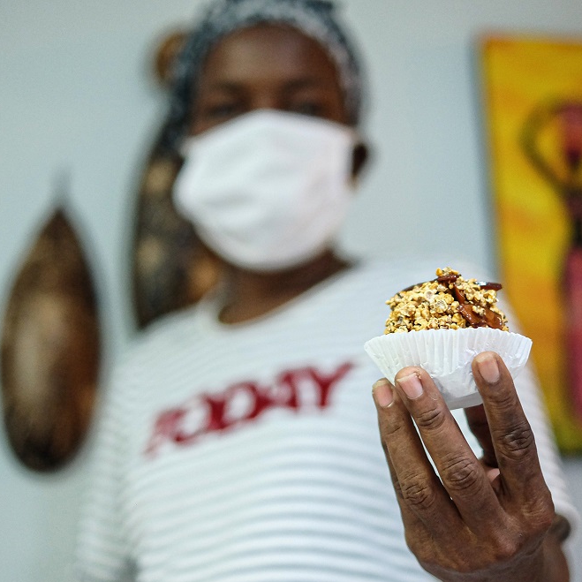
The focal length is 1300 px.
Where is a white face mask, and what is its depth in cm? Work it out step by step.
Location: (267, 186)
Edge pixels: (178, 209), (351, 165)
Apparent size = sqrt((351 - 178)^2 + (209 - 165)^2) = 179 px
Actual size ≈ 14.4 cm
Distance from the camera = focal length * actual size / apparent size = 1300 * 14.4 / 179 = 104.6 cm
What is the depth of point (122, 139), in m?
1.29
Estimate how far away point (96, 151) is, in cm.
128.5
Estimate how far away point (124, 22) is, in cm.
132.8
